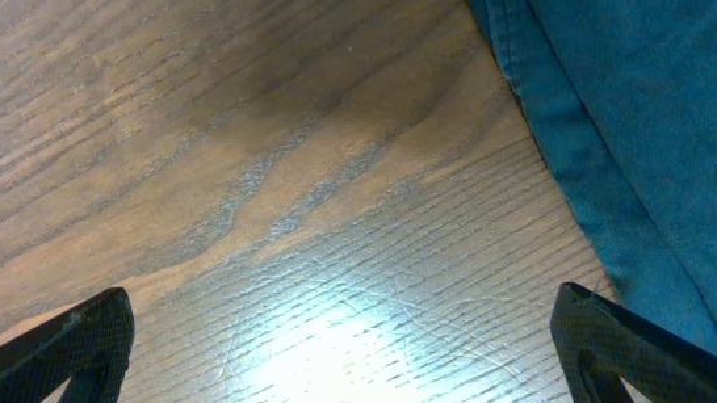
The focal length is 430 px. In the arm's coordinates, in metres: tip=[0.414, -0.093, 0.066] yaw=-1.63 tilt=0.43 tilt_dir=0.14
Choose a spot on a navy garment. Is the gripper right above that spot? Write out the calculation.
Navy garment: pixel (619, 11)
Where the gripper would land: (356, 250)
Gap right in the image ≈ 0.095 m
Gap up in the image ≈ 0.091 m
Image right, in the arm's axes = (cos(yaw), sin(yaw)) = (cos(-1.63), sin(-1.63)) = (-0.059, -0.998)
Image up, in the arm's axes = (-sin(yaw), cos(yaw)) = (0.998, -0.059)
Move = gap right * image right + gap up * image up = 0.095 * (-0.059, -0.998) + 0.091 * (0.998, -0.059) = (0.085, -0.100) m
Target = tip + move = (0.414, -0.093) + (0.085, -0.100) = (0.499, -0.193) m
Distance to move = sqrt(0.085^2 + (-0.100)^2) = 0.131 m
Lined up (within 0.02 m)? 0.131 >= 0.02, so no
